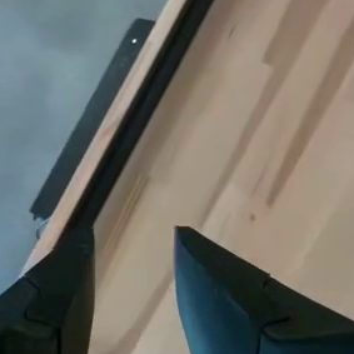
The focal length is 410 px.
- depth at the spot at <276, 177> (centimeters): 38.6
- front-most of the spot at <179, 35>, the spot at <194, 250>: spot at <194, 250>
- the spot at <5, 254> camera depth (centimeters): 132.7
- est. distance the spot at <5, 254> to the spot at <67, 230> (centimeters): 106.7
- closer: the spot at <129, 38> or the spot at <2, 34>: spot at <129, 38>
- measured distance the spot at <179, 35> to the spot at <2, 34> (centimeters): 130.6
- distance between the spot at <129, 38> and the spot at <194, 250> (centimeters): 77.8
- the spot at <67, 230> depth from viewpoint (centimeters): 39.9
